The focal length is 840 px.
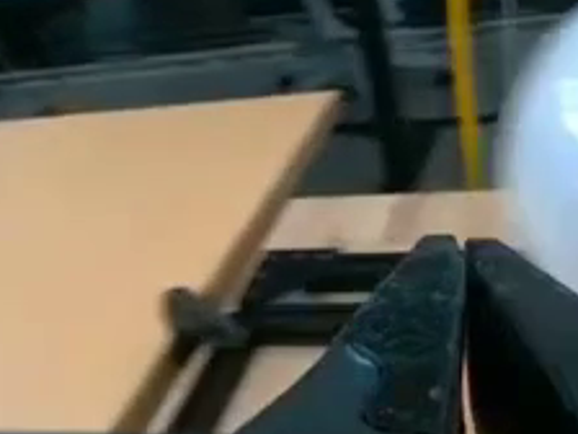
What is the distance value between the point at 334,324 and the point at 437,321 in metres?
0.448

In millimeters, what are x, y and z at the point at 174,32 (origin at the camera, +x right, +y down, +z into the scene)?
(-447, -730, 3286)

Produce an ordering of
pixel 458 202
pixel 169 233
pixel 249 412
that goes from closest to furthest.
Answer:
pixel 249 412 → pixel 458 202 → pixel 169 233

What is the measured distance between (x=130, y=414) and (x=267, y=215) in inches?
9.32

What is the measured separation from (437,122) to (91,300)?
6.038 ft

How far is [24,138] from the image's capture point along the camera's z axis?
988 mm

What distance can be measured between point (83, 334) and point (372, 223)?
22.3 cm

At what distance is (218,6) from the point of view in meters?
3.143

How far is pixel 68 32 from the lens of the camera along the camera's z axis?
3.486 metres

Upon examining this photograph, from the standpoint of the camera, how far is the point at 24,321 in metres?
0.650

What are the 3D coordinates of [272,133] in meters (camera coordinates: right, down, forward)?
(-0.015, -0.085, 0.839)

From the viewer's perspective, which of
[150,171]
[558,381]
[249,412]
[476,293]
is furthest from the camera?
[150,171]

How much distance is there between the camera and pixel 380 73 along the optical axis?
2.103 m

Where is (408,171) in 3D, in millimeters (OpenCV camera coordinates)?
(324, -123, 2220)

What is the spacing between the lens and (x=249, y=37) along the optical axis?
3.088m

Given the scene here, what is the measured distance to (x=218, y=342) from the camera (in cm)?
53.1

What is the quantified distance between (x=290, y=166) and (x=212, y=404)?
0.318m

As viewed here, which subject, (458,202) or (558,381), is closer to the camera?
(558,381)

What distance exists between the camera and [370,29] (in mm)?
2035

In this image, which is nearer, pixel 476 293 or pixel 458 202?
pixel 476 293

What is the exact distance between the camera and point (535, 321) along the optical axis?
3.08 inches

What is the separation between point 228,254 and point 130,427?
0.173 metres
